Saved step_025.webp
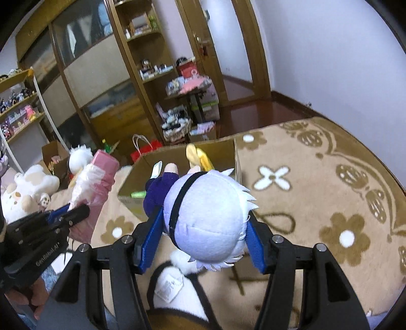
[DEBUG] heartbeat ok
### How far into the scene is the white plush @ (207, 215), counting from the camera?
92 millimeters.

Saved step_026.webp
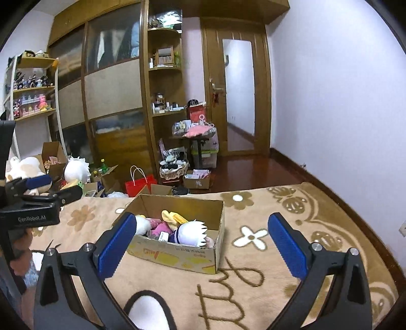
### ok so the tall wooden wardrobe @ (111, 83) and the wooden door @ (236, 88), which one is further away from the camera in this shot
The wooden door.

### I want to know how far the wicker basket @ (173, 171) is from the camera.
1375 millimeters.

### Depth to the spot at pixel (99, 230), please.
413 millimeters.

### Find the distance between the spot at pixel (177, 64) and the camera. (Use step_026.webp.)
1300 millimeters.

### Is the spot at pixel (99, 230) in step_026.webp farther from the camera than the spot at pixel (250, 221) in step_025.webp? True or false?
True.

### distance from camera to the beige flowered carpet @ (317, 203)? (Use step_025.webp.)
251 millimeters.

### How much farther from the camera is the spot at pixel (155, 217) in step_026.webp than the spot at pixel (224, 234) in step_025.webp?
358 millimeters.

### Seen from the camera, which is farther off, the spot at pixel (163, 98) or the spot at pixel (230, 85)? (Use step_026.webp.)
The spot at pixel (230, 85).

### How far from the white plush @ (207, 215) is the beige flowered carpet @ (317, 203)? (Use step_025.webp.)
283 millimeters.

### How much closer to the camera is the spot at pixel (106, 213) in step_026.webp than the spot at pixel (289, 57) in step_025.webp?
688 millimeters.

